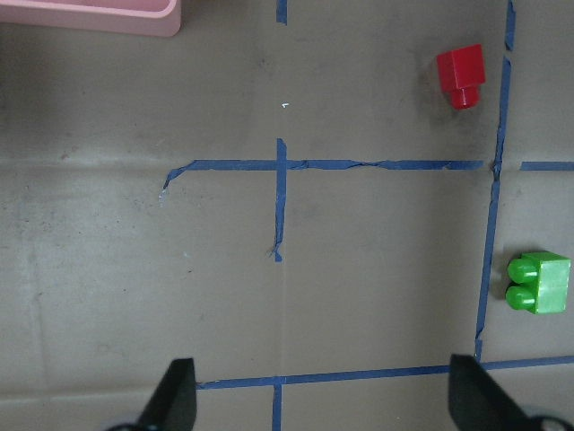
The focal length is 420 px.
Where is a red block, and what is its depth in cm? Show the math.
Position in the image: (461, 66)
Edge pixels: (458, 50), (468, 107)
Span in the image = √((468 − 458)² + (107 − 50)²) = 58 px
True span ≈ 5.6 cm
Distance from the camera = focal length × true span ÷ span in the image = 420 × 5.6 ÷ 58 = 40.6 cm
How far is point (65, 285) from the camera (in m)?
0.42
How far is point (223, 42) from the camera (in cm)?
39.3
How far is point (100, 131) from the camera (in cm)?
39.3
